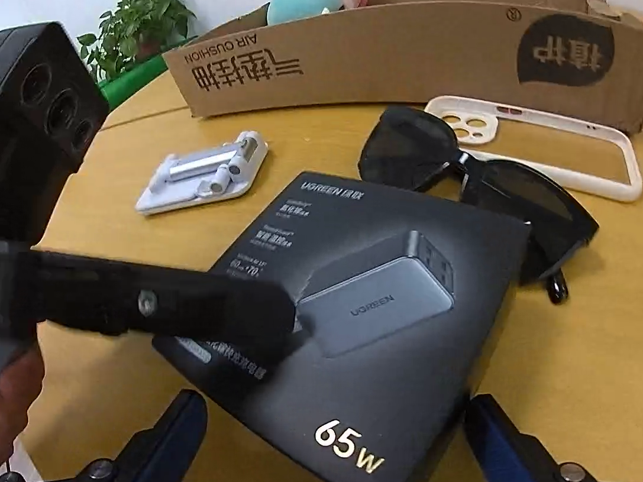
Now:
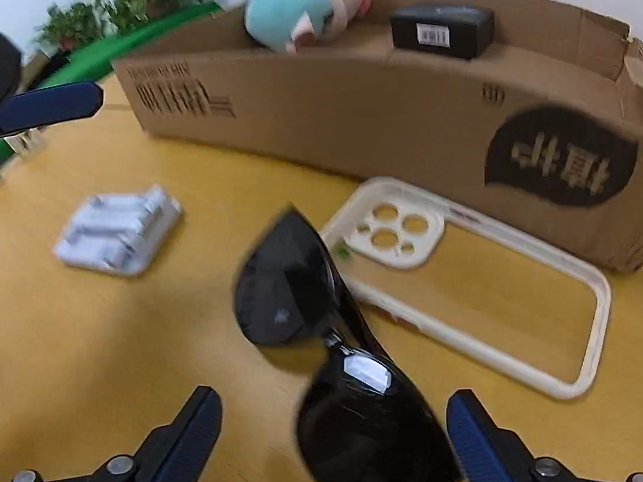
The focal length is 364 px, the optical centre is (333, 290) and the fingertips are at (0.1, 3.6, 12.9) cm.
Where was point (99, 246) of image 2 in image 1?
[192, 185]
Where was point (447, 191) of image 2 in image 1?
[491, 97]
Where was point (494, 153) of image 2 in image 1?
[522, 57]
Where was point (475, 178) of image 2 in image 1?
[512, 81]
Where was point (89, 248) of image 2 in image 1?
[180, 190]
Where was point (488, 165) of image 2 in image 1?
[519, 68]
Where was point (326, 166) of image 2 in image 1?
[385, 100]
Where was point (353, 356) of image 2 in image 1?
[490, 165]
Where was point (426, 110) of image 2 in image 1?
[468, 35]
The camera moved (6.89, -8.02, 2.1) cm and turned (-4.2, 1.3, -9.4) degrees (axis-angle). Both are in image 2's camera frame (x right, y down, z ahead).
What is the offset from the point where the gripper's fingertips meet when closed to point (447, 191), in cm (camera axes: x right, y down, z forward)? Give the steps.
Same point in image 1: (491, 97)
Lens distortion: too large to triangulate
Depth ≈ 18.5 cm
Right of the camera ≈ 6.2 cm
Down from the camera ≈ -5.4 cm
From the fingertips = (right, down, depth) - fingertips = (6.2, -5.4, 18.5) - (0.1, 3.6, 12.9) = (6.1, -9.0, 5.6) cm
Would the fingertips close on that exact spot? no
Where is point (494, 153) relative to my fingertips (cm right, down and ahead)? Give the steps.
Same point in image 1: (522, 57)
Lens distortion: too large to triangulate
Depth ≈ 14.8 cm
Right of the camera ≈ 7.5 cm
Down from the camera ≈ -6.4 cm
From the fingertips = (right, down, depth) - fingertips = (7.5, -6.4, 14.8) - (0.1, 3.6, 12.9) = (7.4, -10.0, 1.9) cm
Would the fingertips close on that exact spot? no
